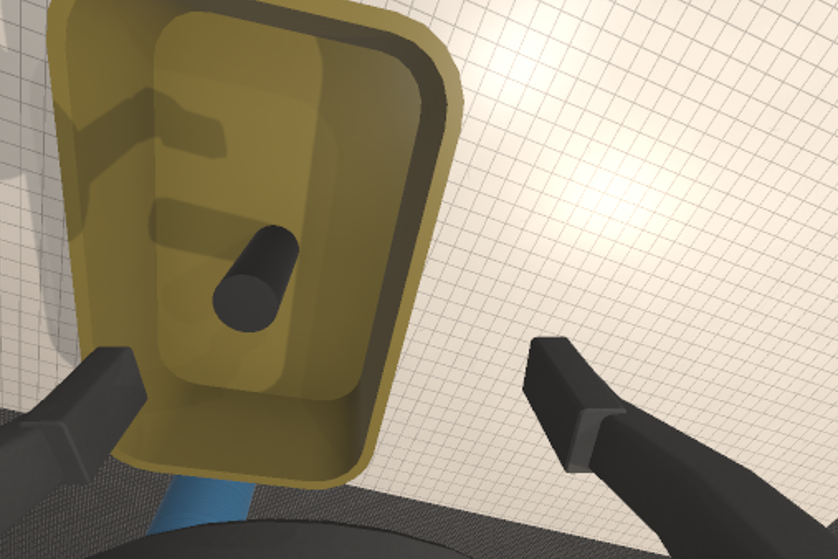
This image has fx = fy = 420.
Question: Please estimate how far the spot at pixel (139, 326) lies ahead of the gripper tips along its pointing axis.
A) 141 mm
B) 41 mm
C) 76 mm
Answer: A) 141 mm

Question: Please estimate how far the bin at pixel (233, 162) lies ahead of the gripper tips along its pointing axis.
A) 89 mm
B) 47 mm
C) 24 mm
D) 171 mm
Answer: D) 171 mm

Question: Please estimate how far the cylinder lies ahead of the gripper tips along its pointing axis.
A) 87 mm
B) 56 mm
C) 135 mm
Answer: A) 87 mm

Question: Please estimate how far the spot at pixel (663, 308) lies ahead of the gripper tips along its pointing axis.
A) 384 mm
B) 834 mm
C) 177 mm
D) 1809 mm
Answer: C) 177 mm

Question: Please estimate how far the spot at pixel (141, 453) lies ahead of the gripper tips along its pointing axis.
A) 153 mm
B) 94 mm
C) 248 mm
D) 402 mm
Answer: B) 94 mm

Question: how much left or right till im lined up with the bin
A) right: 71 mm
B) left: 71 mm
Answer: B) left: 71 mm

Question: Do I correct left or right to get aligned with the cylinder?
A) left
B) right
Answer: A) left

Question: In the gripper's frame, what is the left/right and up/down move toward the spot at pixel (141, 453)?
A) left: 129 mm, then up: 133 mm
B) right: 129 mm, then up: 133 mm
C) left: 129 mm, then down: 133 mm
D) right: 129 mm, then down: 133 mm
Answer: C) left: 129 mm, then down: 133 mm

